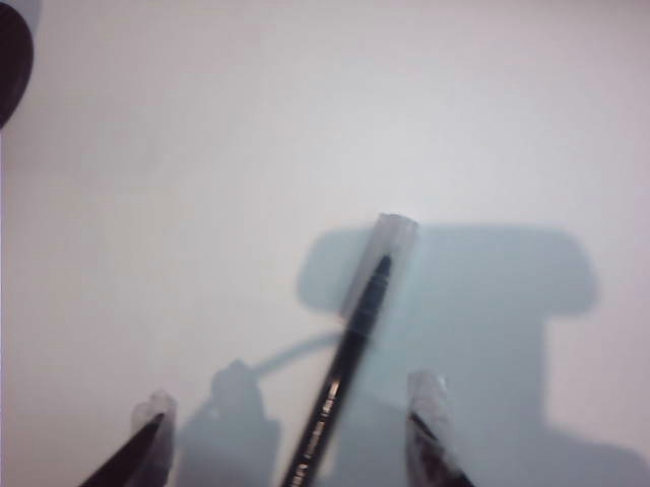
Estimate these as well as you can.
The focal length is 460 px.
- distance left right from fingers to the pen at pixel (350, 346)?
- I'd say 1.4 centimeters to the right.
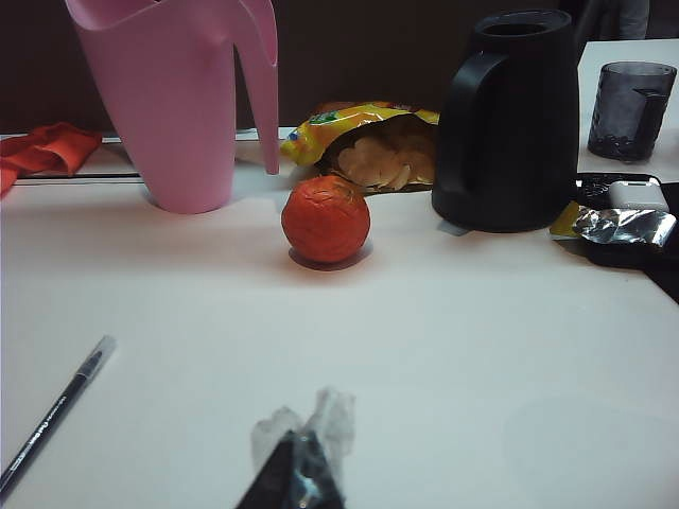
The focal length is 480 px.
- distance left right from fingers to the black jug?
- I'd say 13.7 centimeters to the right.
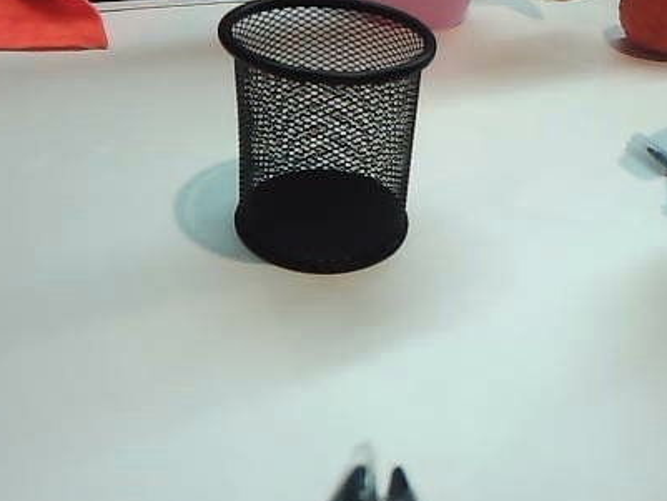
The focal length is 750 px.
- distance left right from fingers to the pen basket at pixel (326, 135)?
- I'd say 4.2 centimeters to the left.
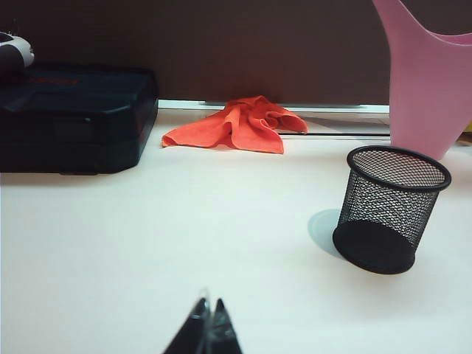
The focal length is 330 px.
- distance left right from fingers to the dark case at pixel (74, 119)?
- I'd say 20.2 centimeters to the left.
